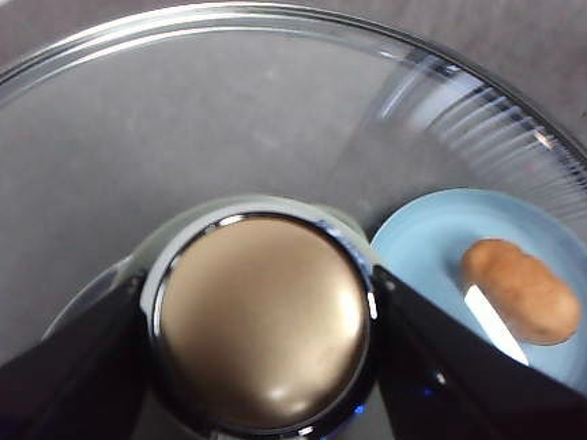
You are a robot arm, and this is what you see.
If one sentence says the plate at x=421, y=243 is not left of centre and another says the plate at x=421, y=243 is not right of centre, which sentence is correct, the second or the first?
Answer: the first
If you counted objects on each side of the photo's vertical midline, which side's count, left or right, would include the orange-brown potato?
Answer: right
